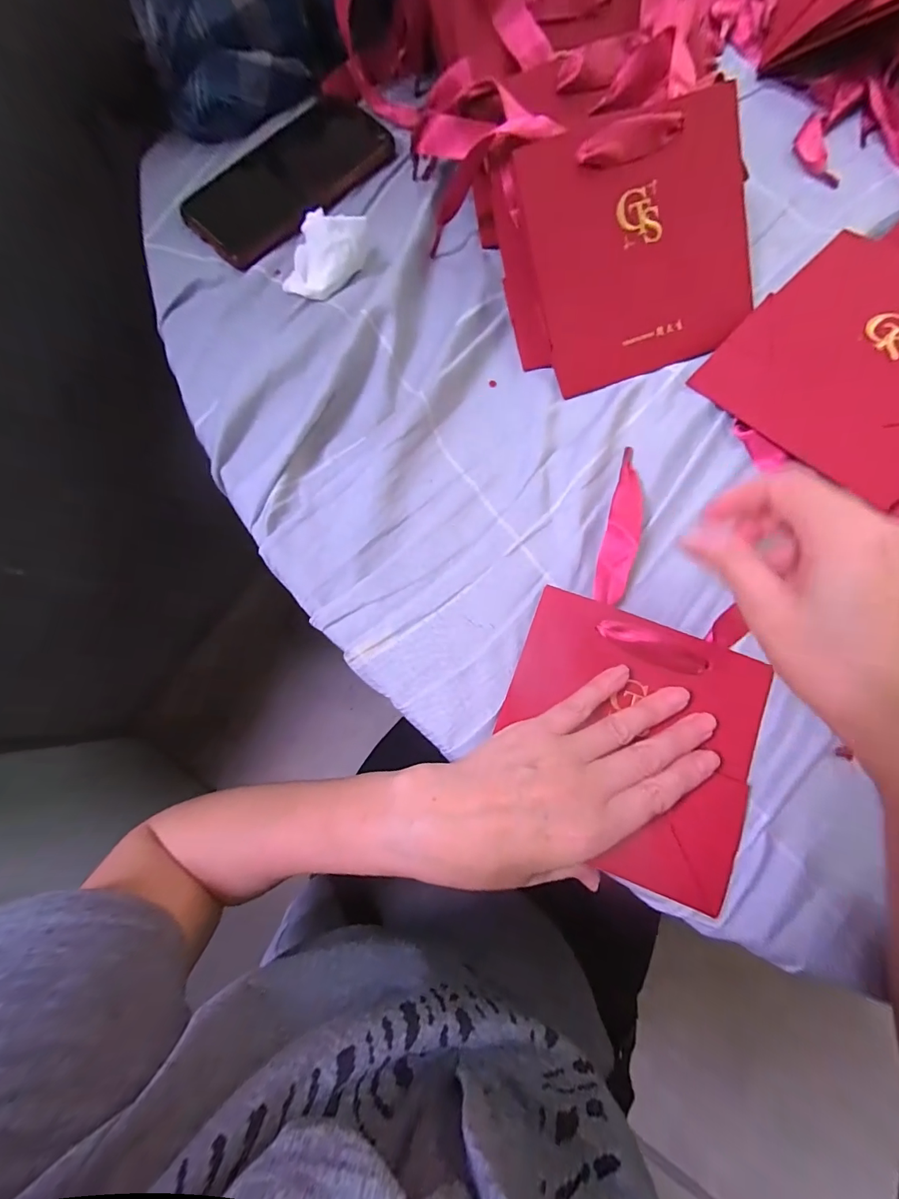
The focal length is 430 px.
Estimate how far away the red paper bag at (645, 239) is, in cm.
27.7
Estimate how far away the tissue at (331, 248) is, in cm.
30.7
